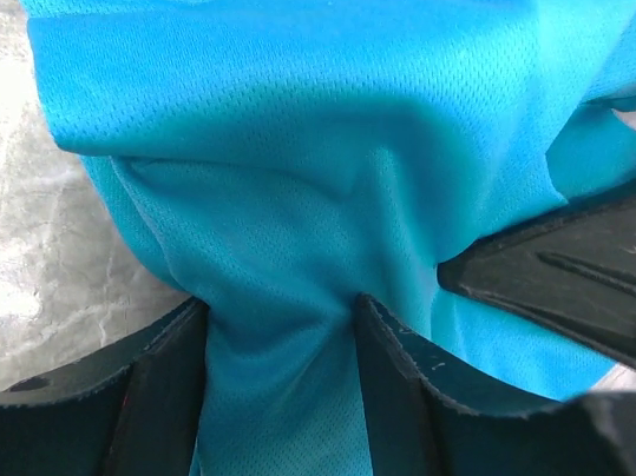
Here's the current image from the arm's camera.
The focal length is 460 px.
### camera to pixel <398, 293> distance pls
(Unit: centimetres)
15 centimetres

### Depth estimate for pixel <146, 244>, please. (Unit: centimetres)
13 centimetres

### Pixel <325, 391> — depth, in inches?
6 inches

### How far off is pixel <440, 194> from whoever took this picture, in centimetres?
14 centimetres

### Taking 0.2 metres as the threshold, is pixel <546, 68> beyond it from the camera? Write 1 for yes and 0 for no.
0

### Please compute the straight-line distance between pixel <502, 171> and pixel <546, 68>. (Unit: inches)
1 inch

